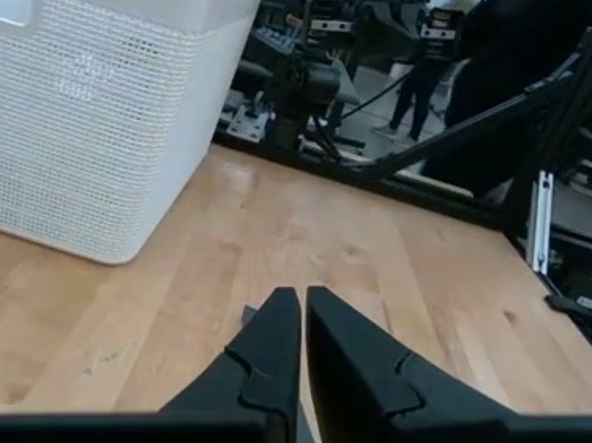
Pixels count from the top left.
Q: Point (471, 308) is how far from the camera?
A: ~54.0 cm.
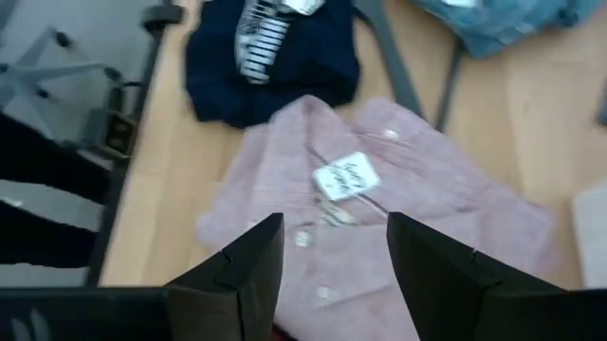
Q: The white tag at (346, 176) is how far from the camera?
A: ~27.2 cm.
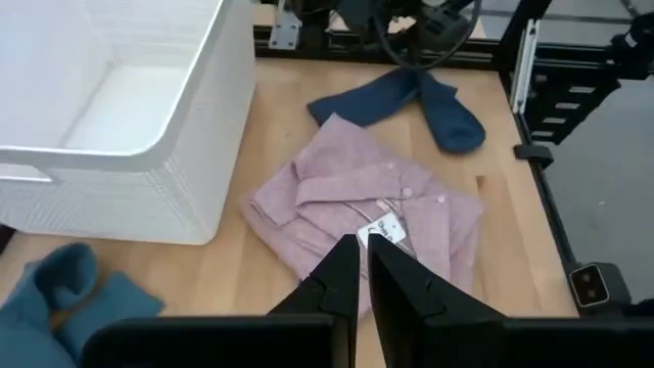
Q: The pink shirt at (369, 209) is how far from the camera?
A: ~40.9 cm.
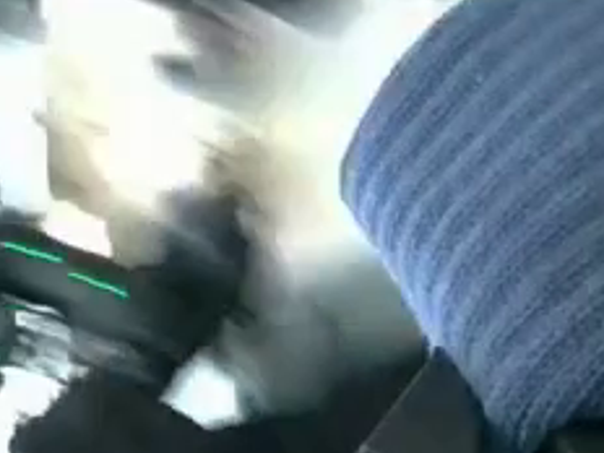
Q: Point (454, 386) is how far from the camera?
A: ~8.9 cm.
